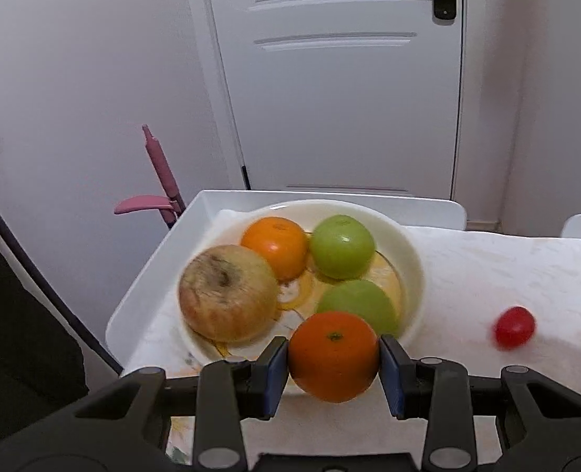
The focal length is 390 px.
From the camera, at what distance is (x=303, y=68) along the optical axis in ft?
3.79

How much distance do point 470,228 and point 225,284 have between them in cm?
131.2

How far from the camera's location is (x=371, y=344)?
13.3 centimetres

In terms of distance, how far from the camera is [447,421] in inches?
2.67

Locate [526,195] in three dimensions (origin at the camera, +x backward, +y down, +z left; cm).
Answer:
(-98.4, -12.5, -67.8)

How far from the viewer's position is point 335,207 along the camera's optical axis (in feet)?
1.20

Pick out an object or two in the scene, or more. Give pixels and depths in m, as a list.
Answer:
- desk (563, 370): 0.226 m
- orange (276, 246): 0.314 m
- mandarin (334, 356): 0.128 m
- russet apple (227, 293): 0.259 m
- cream bowl (411, 255): 0.309 m

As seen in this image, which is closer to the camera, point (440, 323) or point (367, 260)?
point (440, 323)

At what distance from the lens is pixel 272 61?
1.17 m

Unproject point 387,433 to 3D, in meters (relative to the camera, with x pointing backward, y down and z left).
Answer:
(-0.224, 0.127, -0.060)

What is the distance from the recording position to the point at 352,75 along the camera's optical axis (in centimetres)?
112.9

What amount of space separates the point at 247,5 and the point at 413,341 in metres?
1.14

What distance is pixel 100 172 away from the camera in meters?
0.84

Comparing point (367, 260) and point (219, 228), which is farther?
point (219, 228)

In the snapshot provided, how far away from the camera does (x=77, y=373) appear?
0.59 metres

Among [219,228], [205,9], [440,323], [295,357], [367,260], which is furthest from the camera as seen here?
[205,9]

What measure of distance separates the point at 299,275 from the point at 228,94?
1.10 metres

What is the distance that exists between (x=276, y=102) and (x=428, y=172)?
0.57 m
